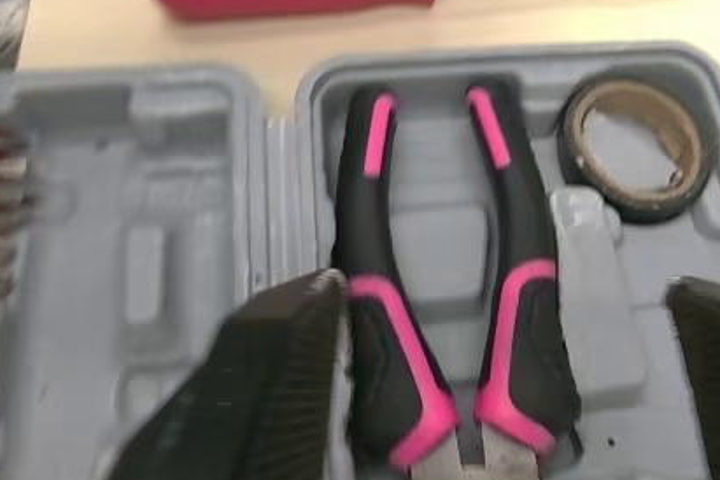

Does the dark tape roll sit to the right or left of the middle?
right
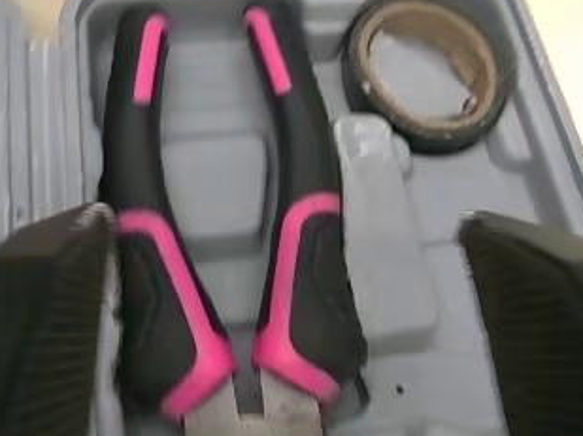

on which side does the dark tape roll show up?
right
